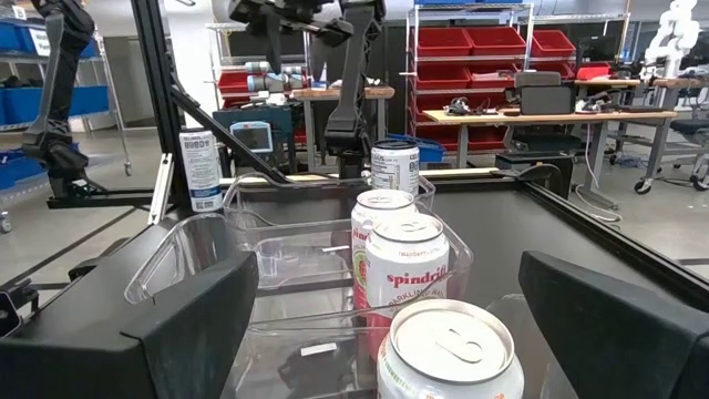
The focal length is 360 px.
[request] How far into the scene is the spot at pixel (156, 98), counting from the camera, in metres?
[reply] 0.64 m.
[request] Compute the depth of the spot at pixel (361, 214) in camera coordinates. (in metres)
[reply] The camera is 0.32 m from the spot at pixel (361, 214).
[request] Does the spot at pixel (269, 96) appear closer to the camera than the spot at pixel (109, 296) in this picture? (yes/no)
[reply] no
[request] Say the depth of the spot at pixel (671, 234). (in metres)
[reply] Maybe 2.07 m.
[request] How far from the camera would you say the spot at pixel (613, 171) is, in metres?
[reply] Somewhere near 3.23 m.
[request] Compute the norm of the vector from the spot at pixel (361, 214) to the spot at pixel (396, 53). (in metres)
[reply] Somewhere around 2.83 m.
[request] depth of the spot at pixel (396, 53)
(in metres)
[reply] The camera is 2.86 m from the spot at pixel (396, 53).
